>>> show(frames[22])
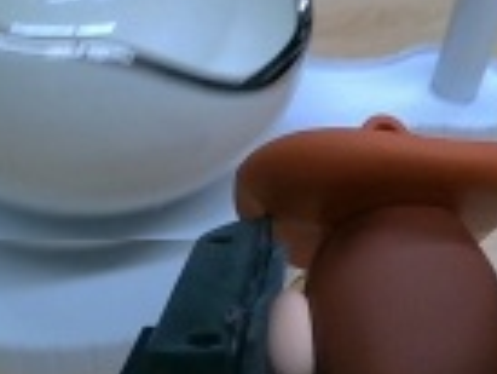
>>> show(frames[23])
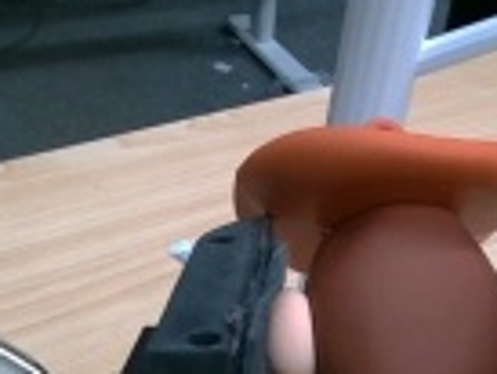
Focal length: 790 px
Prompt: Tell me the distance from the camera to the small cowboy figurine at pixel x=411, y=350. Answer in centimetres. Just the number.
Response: 8.5

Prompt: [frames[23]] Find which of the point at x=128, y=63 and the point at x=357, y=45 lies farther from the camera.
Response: point at x=128, y=63

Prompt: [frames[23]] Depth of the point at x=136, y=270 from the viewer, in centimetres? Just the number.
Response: 39.7

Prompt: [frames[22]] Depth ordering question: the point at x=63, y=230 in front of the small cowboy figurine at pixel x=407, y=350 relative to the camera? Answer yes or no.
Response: no

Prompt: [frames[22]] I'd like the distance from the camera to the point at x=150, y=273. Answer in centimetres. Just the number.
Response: 24.5

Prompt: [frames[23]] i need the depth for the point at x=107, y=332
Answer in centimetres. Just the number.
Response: 36.3

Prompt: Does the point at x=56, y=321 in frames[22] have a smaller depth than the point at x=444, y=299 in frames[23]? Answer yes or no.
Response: no

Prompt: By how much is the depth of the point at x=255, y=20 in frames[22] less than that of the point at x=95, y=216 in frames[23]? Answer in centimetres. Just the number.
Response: 14.4

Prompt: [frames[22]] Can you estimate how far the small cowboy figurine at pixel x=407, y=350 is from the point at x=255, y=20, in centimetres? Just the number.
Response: 21.2

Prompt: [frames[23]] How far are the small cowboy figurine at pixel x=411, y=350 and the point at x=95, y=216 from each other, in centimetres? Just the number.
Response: 35.5

